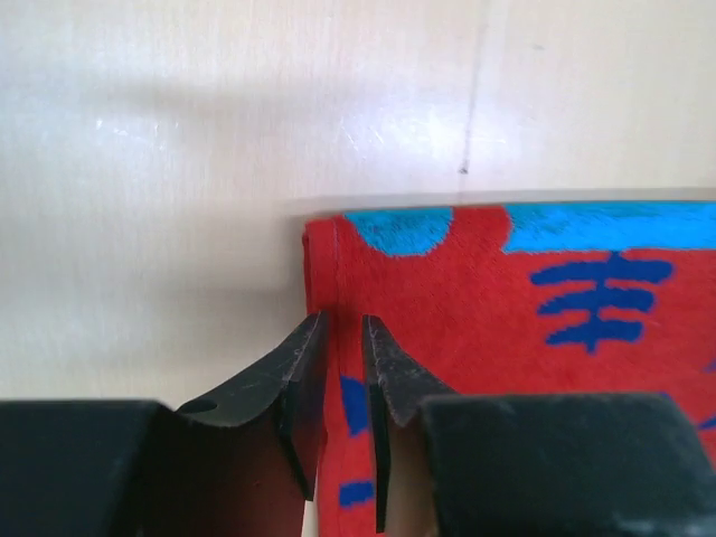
camera depth of the point at (256, 67)	13.5 centimeters
the point at (112, 351) camera depth	14.9 centimeters
farther object (the point at (658, 258) | the point at (321, 85))	the point at (658, 258)
estimated depth of the point at (524, 290)	17.3 centimeters
the point at (142, 132) depth	13.3 centimeters
distance from camera to the point at (169, 159)	13.7 centimeters
